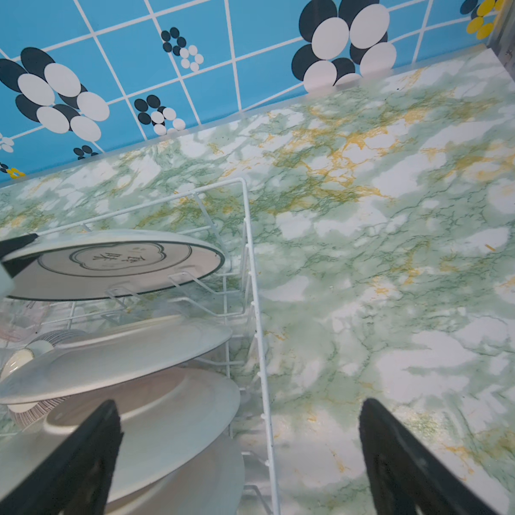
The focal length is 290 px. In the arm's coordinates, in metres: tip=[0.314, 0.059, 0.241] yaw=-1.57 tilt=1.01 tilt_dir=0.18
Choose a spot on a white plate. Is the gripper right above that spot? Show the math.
White plate: at (122, 262)
Where the gripper would land: (299, 421)
Error right in the picture: about -0.146 m
Error up in the picture: about 0.128 m
Picture right, in the arm's axes = (cos(yaw), sin(yaw)) = (cos(-1.57), sin(-1.57)) = (0.001, -1.000)
Picture up, in the arm's axes = (-sin(yaw), cos(yaw)) = (1.000, 0.001)
Move = error right * picture right + error up * picture up = -0.146 * (0.001, -1.000) + 0.128 * (1.000, 0.001) = (0.128, 0.146) m
Target = tip + move = (0.314, 0.059) + (0.128, 0.146) = (0.442, 0.205) m
Distance to move = sqrt(0.128^2 + 0.146^2) = 0.194 m
Lined up (within 0.02 m)? 0.194 >= 0.02, so no
